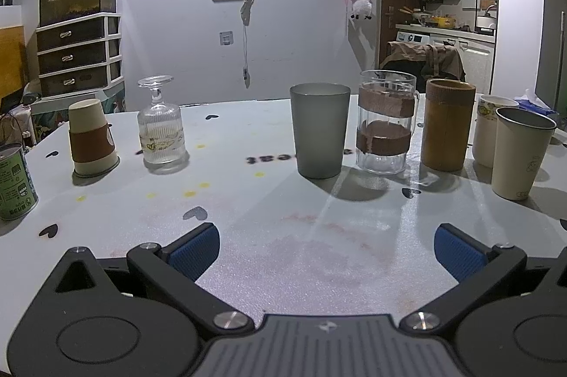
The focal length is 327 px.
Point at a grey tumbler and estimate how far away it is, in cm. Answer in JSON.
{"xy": [319, 131], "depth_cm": 39.1}
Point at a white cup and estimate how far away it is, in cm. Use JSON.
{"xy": [487, 129], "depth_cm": 42.8}
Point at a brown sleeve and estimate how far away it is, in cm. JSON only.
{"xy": [92, 137], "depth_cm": 38.5}
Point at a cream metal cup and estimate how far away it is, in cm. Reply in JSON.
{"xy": [522, 152], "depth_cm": 33.4}
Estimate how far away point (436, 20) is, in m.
2.829
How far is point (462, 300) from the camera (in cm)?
6.4
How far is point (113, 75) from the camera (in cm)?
104.2
